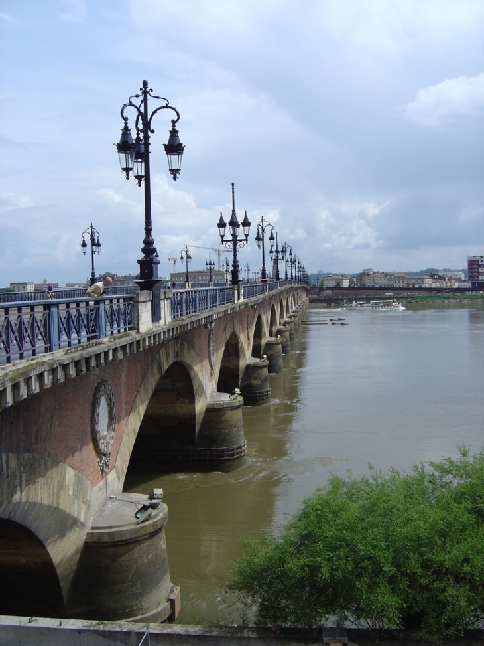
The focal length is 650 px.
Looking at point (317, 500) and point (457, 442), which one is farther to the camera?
point (457, 442)

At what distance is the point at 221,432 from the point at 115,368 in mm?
7896

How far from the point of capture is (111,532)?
942cm

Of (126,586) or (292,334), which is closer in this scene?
(126,586)

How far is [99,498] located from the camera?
1006 centimetres

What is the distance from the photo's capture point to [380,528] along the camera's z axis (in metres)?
7.93

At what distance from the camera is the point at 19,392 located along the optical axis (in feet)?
21.5

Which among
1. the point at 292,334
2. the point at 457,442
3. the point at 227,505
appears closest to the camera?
the point at 227,505

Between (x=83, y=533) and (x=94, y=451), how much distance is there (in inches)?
47.7

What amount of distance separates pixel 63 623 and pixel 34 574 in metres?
1.89

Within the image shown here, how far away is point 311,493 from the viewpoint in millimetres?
15844

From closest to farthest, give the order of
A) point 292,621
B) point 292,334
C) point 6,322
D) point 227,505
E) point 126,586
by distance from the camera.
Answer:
point 6,322 → point 292,621 → point 126,586 → point 227,505 → point 292,334

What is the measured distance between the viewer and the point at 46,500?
8031 millimetres

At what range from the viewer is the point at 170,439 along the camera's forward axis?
710 inches

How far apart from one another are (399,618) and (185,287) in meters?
25.5

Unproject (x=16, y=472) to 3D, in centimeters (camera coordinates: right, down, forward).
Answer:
(-251, 166, 725)

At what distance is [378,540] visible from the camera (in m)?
7.74

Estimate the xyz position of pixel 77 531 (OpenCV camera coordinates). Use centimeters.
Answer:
(-230, 290, 910)

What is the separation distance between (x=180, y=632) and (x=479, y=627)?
11.4 feet

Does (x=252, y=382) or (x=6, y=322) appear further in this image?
(x=252, y=382)

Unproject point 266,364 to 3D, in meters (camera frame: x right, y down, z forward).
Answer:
(1.04, 1.79, 28.00)

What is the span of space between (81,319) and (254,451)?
12596 mm

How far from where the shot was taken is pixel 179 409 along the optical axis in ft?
57.7
